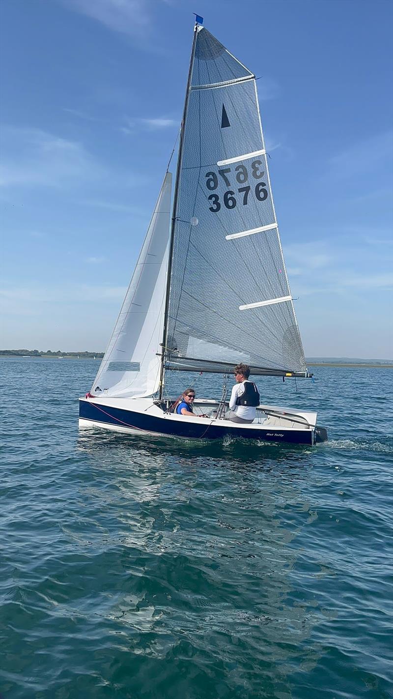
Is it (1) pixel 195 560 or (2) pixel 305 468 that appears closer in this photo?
(1) pixel 195 560

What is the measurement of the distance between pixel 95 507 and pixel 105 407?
6155mm

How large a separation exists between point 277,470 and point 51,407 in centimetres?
1646

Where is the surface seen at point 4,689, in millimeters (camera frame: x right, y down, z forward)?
(-1860, 3284, 4391)

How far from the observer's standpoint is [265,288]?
15406 millimetres

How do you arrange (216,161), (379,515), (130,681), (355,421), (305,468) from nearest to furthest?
(130,681)
(379,515)
(305,468)
(216,161)
(355,421)

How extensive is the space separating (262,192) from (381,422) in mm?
12328

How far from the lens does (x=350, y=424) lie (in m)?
20.2

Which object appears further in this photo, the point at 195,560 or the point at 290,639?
the point at 195,560

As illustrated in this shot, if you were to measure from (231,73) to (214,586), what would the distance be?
15316mm

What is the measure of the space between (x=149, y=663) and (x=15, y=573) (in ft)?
8.94

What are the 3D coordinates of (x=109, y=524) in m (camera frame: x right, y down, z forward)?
(-1.61, 3.23, 8.38)

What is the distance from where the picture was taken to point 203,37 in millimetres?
15125

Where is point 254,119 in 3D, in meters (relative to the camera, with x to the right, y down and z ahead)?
(1.93, -7.70, 15.20)

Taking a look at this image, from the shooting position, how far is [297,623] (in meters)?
5.52

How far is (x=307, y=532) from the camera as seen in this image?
27.4ft

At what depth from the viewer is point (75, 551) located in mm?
7230

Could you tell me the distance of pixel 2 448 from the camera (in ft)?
47.1

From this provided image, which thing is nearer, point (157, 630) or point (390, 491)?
point (157, 630)

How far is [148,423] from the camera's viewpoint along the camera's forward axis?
14727mm

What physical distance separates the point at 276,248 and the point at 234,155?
136 inches

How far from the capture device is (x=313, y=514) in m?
9.23

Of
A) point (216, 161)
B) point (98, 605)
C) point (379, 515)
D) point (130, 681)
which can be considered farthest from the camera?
point (216, 161)
